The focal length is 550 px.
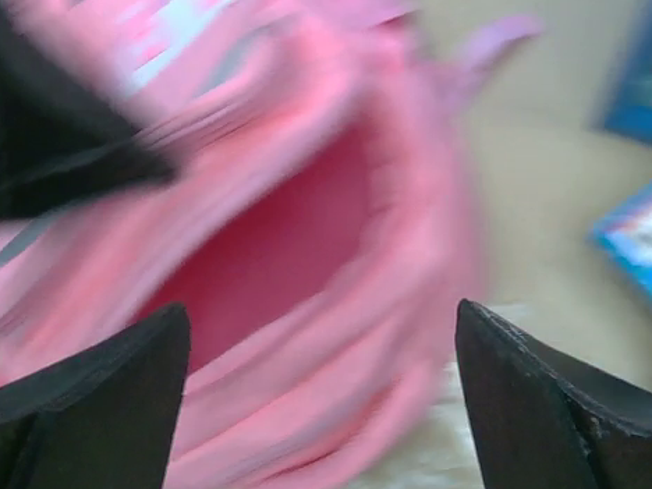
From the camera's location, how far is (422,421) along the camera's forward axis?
353mm

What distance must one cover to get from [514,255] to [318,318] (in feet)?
0.544

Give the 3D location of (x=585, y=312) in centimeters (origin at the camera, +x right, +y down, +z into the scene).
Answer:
(16.8, 4.4, 35.2)

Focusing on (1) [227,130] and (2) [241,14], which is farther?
(2) [241,14]

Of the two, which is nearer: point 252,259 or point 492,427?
point 492,427

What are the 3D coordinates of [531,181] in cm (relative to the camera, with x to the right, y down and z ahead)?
(14.5, -4.4, 38.7)

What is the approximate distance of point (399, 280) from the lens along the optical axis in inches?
11.01

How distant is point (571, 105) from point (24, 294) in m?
0.372

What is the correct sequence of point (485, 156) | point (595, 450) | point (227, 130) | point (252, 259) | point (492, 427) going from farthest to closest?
point (485, 156) → point (252, 259) → point (227, 130) → point (492, 427) → point (595, 450)

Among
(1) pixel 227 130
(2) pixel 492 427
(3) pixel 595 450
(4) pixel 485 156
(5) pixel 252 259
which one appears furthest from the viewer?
(4) pixel 485 156

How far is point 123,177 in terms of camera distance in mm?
225

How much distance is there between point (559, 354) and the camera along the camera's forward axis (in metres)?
0.103

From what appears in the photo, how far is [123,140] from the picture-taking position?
0.214 meters

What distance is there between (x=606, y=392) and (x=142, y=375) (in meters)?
0.085

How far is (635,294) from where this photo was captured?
1.146 ft

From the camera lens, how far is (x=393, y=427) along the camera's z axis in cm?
29.9

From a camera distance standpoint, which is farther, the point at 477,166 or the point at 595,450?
the point at 477,166

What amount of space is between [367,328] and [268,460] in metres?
0.088

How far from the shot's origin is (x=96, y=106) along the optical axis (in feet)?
0.650

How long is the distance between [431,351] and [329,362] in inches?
2.30

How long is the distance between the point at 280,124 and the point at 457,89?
236mm

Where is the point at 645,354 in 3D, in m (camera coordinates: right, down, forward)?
(0.199, 0.069, 0.337)

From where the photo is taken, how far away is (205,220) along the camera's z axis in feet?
0.724
